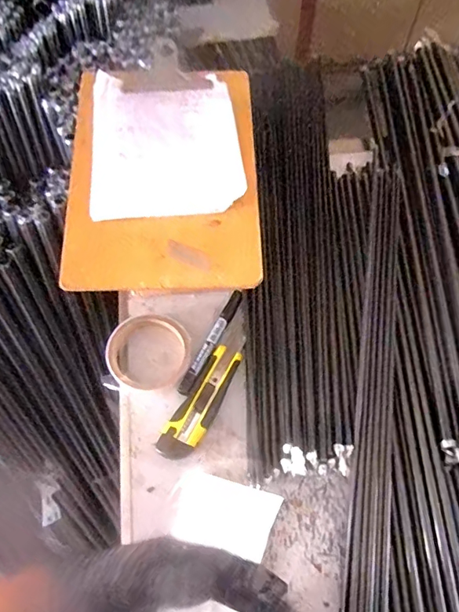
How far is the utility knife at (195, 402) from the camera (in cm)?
52.1
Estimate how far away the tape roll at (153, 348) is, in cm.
53.7
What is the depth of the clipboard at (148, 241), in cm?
49.9
